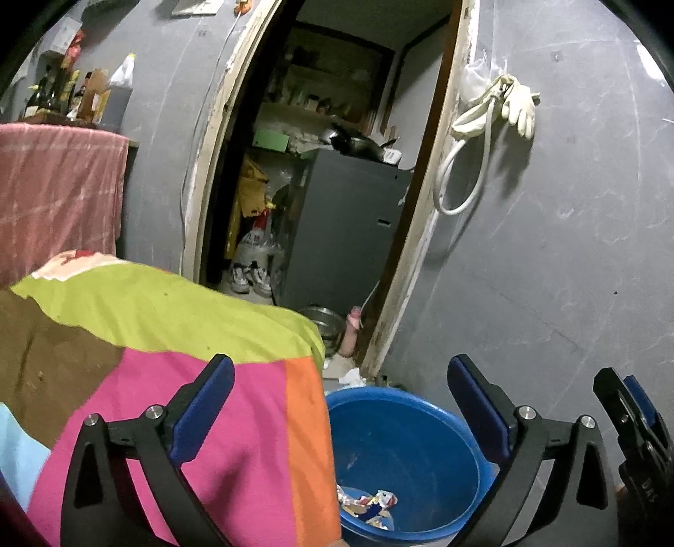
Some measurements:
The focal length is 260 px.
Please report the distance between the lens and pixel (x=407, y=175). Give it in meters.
Close to 1.122 meters.

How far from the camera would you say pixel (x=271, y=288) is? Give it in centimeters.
Its depth is about 148.5 centimeters.

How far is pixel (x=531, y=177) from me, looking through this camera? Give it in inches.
The depth is 20.3 inches.

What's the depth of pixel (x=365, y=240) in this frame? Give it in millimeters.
1179 millimeters or so.

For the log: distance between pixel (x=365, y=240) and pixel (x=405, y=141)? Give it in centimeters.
Around 70.7 centimeters, point to point.

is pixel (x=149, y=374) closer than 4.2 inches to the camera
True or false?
False

